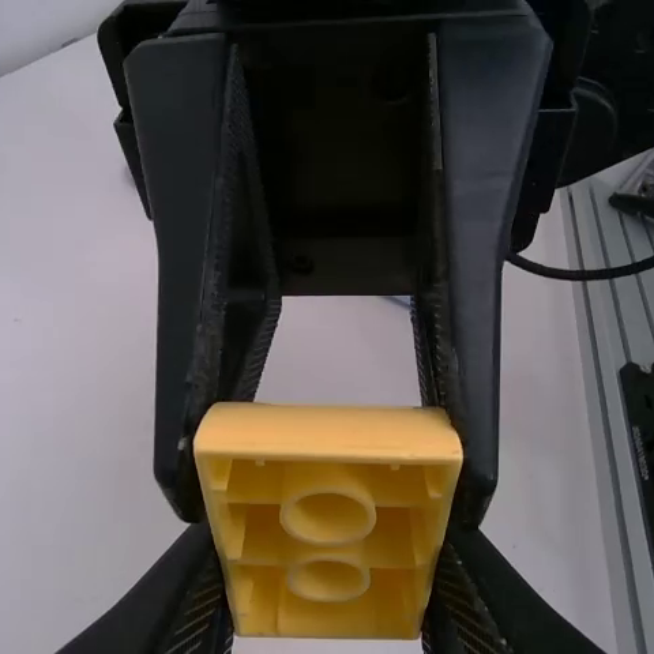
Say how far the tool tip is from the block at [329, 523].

0.020 m

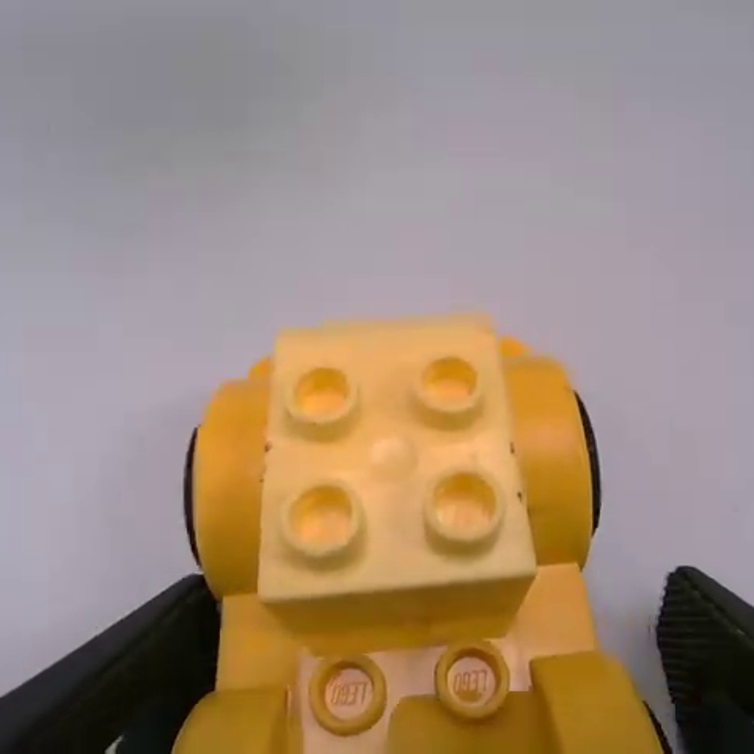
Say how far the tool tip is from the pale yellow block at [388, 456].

0.034 m

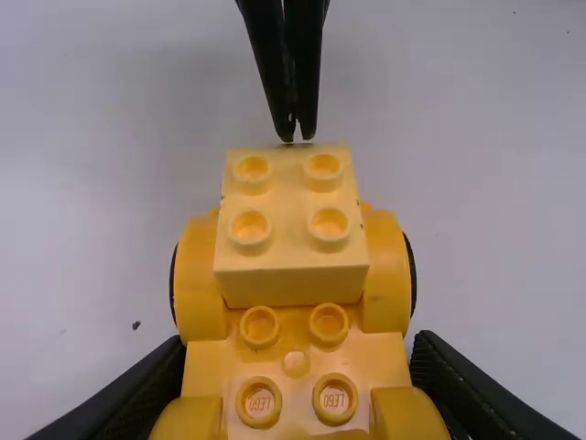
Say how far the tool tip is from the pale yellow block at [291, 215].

0.039 m

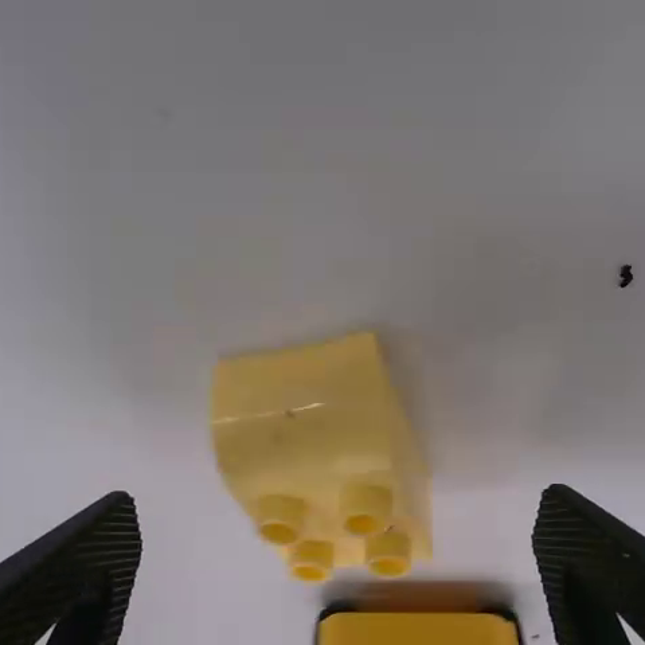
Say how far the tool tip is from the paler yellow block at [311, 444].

0.017 m

